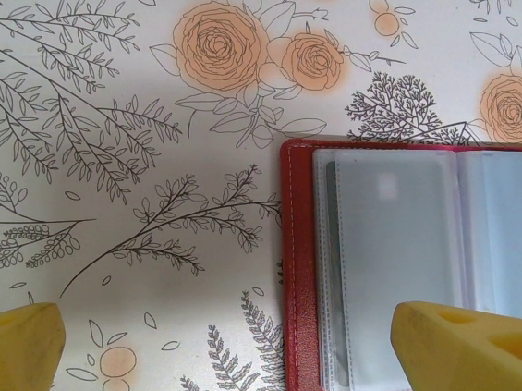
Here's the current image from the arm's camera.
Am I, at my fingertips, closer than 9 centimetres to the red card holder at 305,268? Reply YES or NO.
YES
